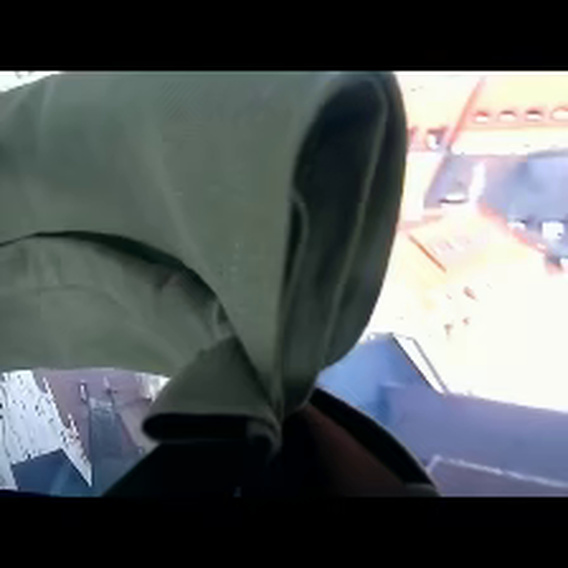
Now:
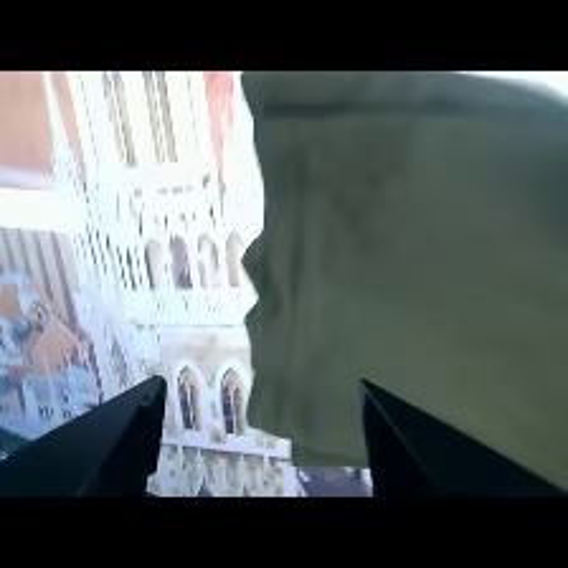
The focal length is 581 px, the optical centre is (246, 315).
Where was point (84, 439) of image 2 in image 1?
on the gripper
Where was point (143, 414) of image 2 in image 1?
on the gripper
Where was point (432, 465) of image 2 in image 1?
on the gripper
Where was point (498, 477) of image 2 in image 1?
on the gripper
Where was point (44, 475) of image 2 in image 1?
on the gripper
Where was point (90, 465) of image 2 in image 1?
on the gripper
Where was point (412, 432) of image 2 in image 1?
on the gripper
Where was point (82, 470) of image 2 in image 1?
on the gripper
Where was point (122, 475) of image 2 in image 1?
on the gripper
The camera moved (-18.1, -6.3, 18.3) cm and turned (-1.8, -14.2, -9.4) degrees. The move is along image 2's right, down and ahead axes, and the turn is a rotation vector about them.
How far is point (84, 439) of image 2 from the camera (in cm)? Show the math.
Same point in image 1: it moves with the camera, so can't triangulate
Depth by eye: about 14.4 cm
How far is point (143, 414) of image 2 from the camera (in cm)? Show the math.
Same point in image 1: it moves with the camera, so can't triangulate
Depth by eye: about 17.3 cm
